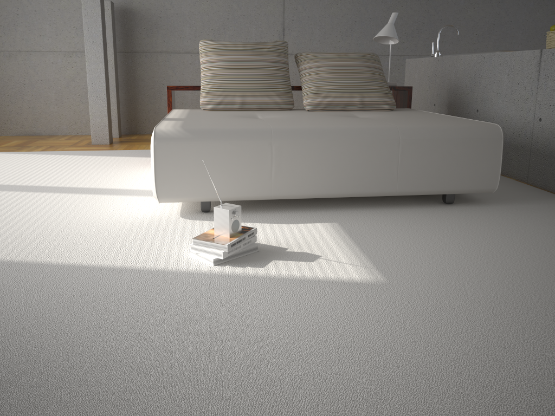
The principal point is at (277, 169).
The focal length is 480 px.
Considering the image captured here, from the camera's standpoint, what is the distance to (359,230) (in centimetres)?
258

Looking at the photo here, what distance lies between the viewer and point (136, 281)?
1.93m

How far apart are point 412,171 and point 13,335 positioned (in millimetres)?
2237

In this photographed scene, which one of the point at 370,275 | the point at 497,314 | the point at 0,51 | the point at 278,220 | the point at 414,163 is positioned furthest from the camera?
the point at 0,51

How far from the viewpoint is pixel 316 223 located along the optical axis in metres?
2.70

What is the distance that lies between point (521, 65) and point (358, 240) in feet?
7.62

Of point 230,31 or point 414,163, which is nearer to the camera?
point 414,163

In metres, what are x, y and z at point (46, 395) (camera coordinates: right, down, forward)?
(-0.60, 0.59, 1.25)

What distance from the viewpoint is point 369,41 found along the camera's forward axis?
22.1ft

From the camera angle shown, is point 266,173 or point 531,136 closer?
point 266,173

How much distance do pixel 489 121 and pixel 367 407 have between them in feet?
11.7

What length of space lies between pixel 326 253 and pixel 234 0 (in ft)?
16.3

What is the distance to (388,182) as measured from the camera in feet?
9.58

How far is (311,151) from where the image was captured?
282 centimetres

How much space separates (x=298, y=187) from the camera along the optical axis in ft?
9.35

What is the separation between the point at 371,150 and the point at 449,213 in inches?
24.1

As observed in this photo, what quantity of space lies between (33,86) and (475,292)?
6.11 m

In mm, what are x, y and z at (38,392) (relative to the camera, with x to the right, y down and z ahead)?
(-628, 586, 1257)

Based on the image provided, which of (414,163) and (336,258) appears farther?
(414,163)

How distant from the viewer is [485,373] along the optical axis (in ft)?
4.43

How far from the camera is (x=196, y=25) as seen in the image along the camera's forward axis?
638 centimetres

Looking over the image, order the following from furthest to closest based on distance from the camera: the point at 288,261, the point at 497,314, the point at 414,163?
the point at 414,163
the point at 288,261
the point at 497,314

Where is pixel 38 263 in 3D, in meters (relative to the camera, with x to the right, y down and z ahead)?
(-1.05, 0.41, 2.11)
